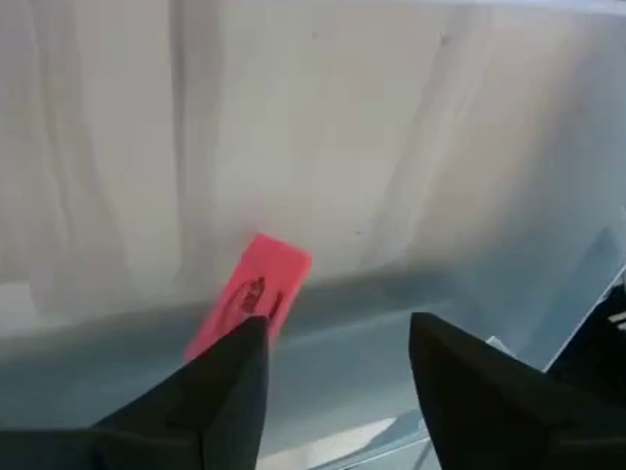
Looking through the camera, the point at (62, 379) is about 0.155 m away.
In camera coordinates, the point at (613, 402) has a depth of 0.169 m.
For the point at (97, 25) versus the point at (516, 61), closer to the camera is the point at (97, 25).
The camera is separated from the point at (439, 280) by 0.201 m.
